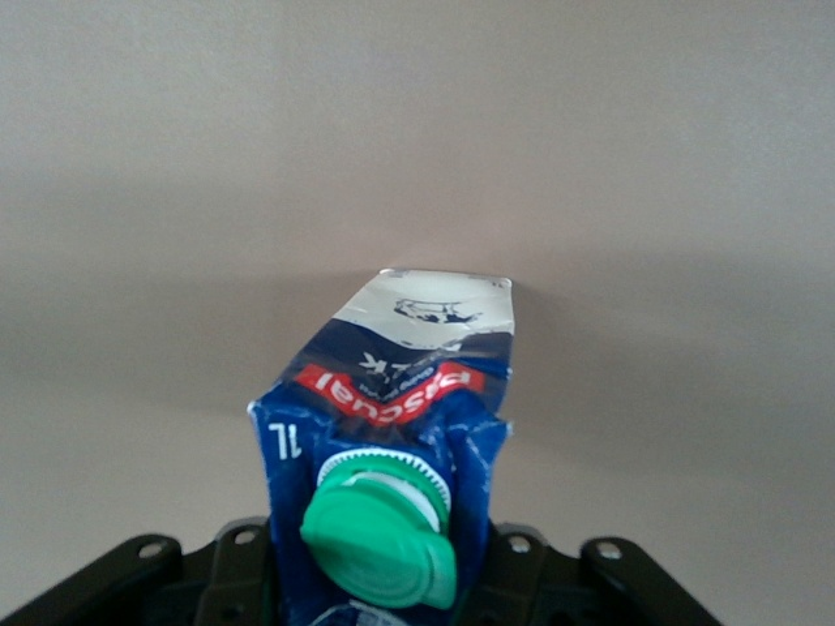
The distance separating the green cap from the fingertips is 5.9 cm.
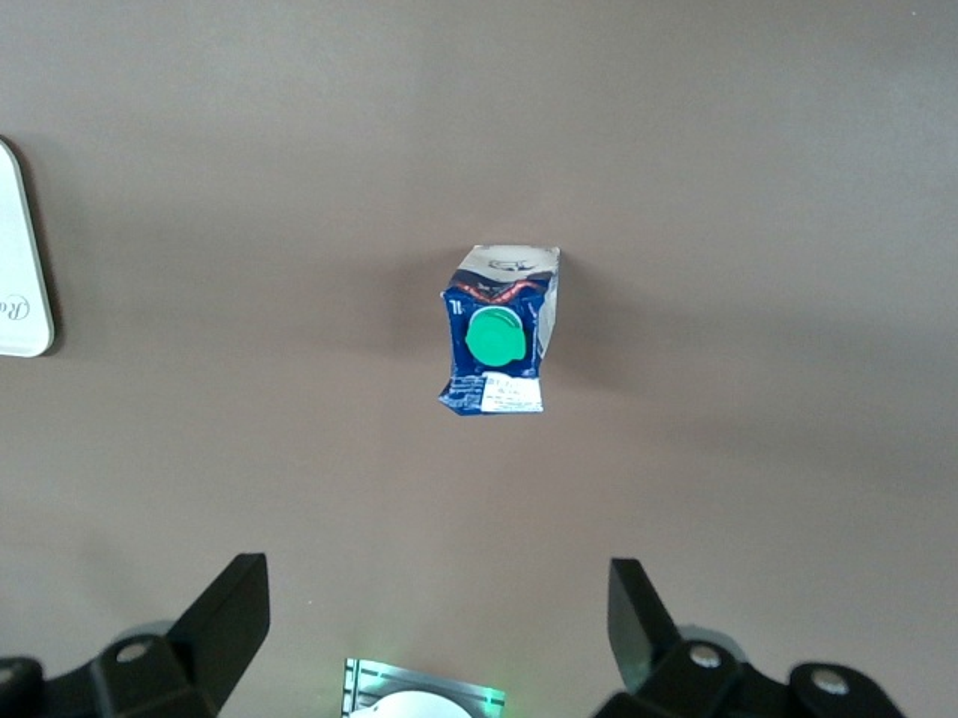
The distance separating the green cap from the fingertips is 18.2 cm.
